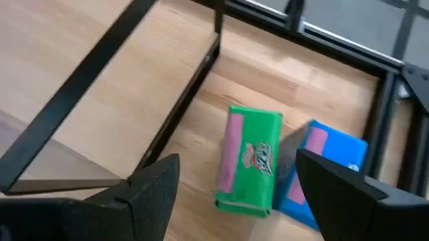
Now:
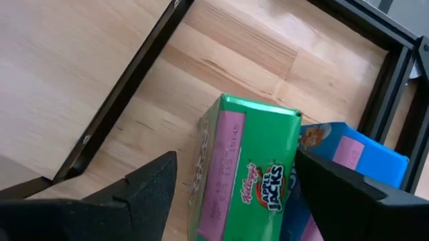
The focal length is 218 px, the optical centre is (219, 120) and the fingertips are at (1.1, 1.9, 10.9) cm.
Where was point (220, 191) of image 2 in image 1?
[229, 161]
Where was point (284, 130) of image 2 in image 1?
[269, 123]
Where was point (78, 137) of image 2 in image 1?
[144, 151]
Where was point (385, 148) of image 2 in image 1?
[350, 136]
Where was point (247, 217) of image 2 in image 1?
[247, 175]
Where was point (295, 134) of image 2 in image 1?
[278, 127]
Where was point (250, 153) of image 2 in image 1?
[248, 138]
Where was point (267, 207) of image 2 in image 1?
[260, 170]
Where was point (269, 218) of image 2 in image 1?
[262, 176]
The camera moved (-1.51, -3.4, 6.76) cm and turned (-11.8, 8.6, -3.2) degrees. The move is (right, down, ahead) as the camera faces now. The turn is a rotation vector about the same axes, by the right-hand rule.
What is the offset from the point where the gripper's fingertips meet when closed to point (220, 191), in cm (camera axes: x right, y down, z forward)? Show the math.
Match in image 1: (229, 161)
Lens distortion: small
Without the rotation = (229, 161) rotated by (11.8, -8.6, 3.2) degrees = (195, 115)
Parallax in y = 115 − 191 = -76 px
Pixels from centre = 115 − 120 = -5 px
Depth = (focal length × move down − pixels from centre × move ahead) / parallax = (218 × (-3.4) − (-5) × 6.76) / (-76) = (-741.2 − (-33.8)) / (-76) = -707.4 / (-76) = 9.3 cm
Right of the camera = (x − centre x) × depth / focal length = (220 − 219) × 9.3 / 218 = 0.0 cm
Down from the camera = (y − centre y) × depth / focal length = (191 − 120) × 9.3 / 218 = 3.0 cm
Offset = (right, down, depth) − fingertips = (0.0, 3.0, 9.3) − (1.1, 1.9, 10.9) = (-1.1, 1.1, -1.6) cm
If I closed now, would that point be between the fingertips? yes
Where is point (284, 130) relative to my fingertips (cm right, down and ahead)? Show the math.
Match in image 1: (269, 123)
Lens distortion: small
Without the rotation = (269, 123) rotated by (11.8, -8.6, 3.2) degrees = (237, 80)
Parallax in y = 80 − 130 = -50 px
Pixels from centre = 80 − 120 = -40 px
Depth = (focal length × move down − pixels from centre × move ahead) / parallax = (218 × (-3.4) − (-40) × 6.76) / (-50) = (-741.2 − (-270.4)) / (-50) = -470.8 / (-50) = 9.4 cm
Right of the camera = (x − centre x) × depth / focal length = (284 − 219) × 9.4 / 218 = 2.8 cm
Down from the camera = (y − centre y) × depth / focal length = (130 − 120) × 9.4 / 218 = 0.4 cm
Offset = (right, down, depth) − fingertips = (2.8, 0.4, 9.4) − (1.1, 1.9, 10.9) = (1.7, -1.5, -1.5) cm
If I closed now, would that point be between the fingertips? no
